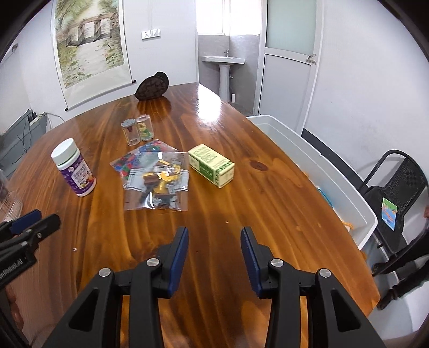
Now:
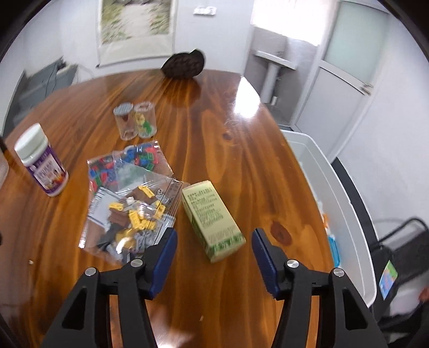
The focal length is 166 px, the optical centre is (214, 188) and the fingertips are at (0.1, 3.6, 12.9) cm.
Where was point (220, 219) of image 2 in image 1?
[216, 157]
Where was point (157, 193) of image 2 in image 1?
[171, 161]
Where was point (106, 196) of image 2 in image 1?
[138, 172]
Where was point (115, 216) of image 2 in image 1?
[149, 179]
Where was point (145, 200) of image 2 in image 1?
[166, 165]
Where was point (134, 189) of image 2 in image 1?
[156, 163]
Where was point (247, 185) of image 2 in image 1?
[227, 148]
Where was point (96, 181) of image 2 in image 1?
[124, 169]
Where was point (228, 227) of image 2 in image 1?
[222, 160]
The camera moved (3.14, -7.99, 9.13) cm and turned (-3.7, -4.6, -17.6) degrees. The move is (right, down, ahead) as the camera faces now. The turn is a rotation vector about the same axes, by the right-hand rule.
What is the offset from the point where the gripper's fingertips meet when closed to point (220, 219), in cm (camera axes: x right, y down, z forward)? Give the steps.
Same point in image 1: (216, 157)
Lens distortion: small
With the camera's turn undone = (216, 157) rotated by (3.7, 4.6, 17.6) degrees = (240, 150)
Shift in y = 150 − 219 = -69 px
Pixels from centre = 150 − 188 = -38 px
Depth = (focal length × move down − pixels from centre × move ahead) / shift = (166 × (-7.99) − (-38) × 9.13) / (-69) = (-1326.34 − (-346.94)) / (-69) = -979.4 / (-69) = 14.2 cm
Right of the camera ≈ 0.6 cm
Down from the camera ≈ 2.8 cm
From the fingertips = (right, down, depth) − fingertips = (0.6, 2.8, 14.2) − (0.1, 3.6, 12.9) = (0.5, -0.8, 1.3) cm
Is that point where the fingertips would close? maybe
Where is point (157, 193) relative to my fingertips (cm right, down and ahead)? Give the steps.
Same point in image 1: (171, 161)
Lens distortion: small
With the camera's turn undone = (171, 161) rotated by (3.7, 4.6, 17.6) degrees = (196, 141)
Shift in y = 141 − 193 = -52 px
Pixels from centre = 141 − 188 = -47 px
Depth = (focal length × move down − pixels from centre × move ahead) / shift = (166 × (-7.99) − (-47) × 9.13) / (-52) = (-1326.34 − (-429.11)) / (-52) = -897.23 / (-52) = 17.3 cm
Right of the camera ≈ -6.2 cm
Down from the camera ≈ 0.6 cm
From the fingertips = (right, down, depth) − fingertips = (-6.2, 0.6, 17.3) − (0.1, 3.6, 12.9) = (-6.3, -3.0, 4.4) cm
Is that point where the fingertips would close? no
